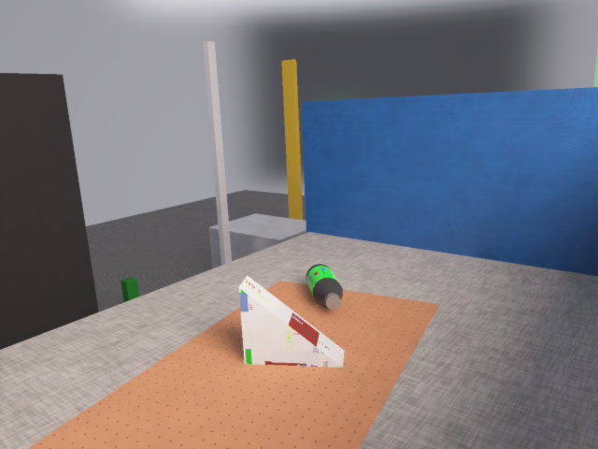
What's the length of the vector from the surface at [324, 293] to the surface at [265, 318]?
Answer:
226 millimeters
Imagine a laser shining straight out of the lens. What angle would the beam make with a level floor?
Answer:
14°
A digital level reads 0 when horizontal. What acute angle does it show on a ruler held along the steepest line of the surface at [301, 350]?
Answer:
90°
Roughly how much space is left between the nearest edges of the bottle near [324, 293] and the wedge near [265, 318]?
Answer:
131 millimeters
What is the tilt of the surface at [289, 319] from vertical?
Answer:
50°
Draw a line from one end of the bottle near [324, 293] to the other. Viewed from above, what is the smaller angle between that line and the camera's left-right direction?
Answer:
82°
